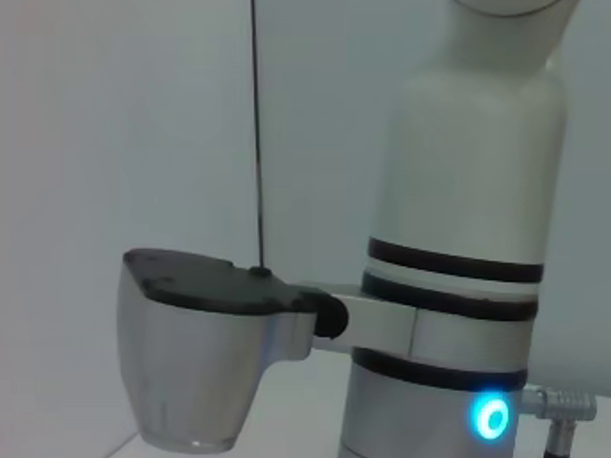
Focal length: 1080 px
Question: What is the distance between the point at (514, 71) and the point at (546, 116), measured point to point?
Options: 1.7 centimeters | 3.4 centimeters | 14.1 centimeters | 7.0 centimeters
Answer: 1.7 centimeters

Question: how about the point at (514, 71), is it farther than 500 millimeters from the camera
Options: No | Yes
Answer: No

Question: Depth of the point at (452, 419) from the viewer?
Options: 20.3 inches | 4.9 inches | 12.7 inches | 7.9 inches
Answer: 12.7 inches

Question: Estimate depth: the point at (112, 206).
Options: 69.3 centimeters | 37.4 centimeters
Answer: 69.3 centimeters

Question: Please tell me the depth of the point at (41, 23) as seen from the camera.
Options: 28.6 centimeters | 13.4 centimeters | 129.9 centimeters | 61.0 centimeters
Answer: 61.0 centimeters

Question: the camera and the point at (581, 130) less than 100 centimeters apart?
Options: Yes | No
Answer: Yes

